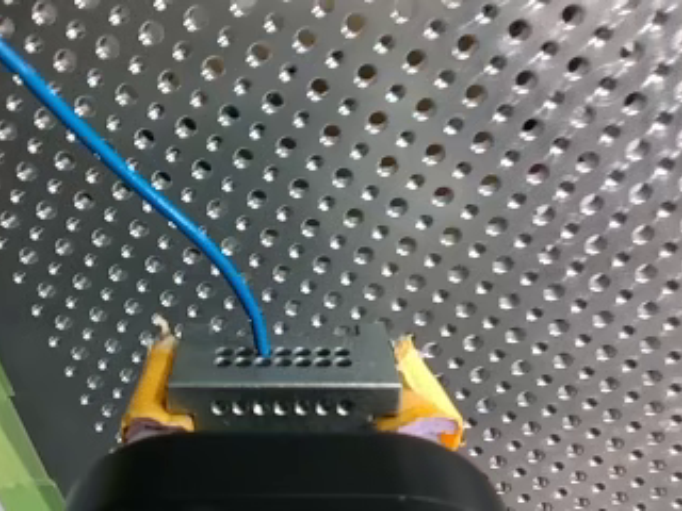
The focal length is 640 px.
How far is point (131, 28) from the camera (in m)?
0.264
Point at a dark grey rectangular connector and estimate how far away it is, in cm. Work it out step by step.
Pixel: (325, 386)
Edge pixels: (171, 379), (397, 376)
Apparent size = √((397 - 171)² + (379 - 376)²) = 226 px
True size ≈ 4.1 cm
Distance from the camera = focal length × true size / apparent size = 640 × 4.1 / 226 = 11.6 cm
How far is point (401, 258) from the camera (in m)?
0.301
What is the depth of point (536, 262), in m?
0.296
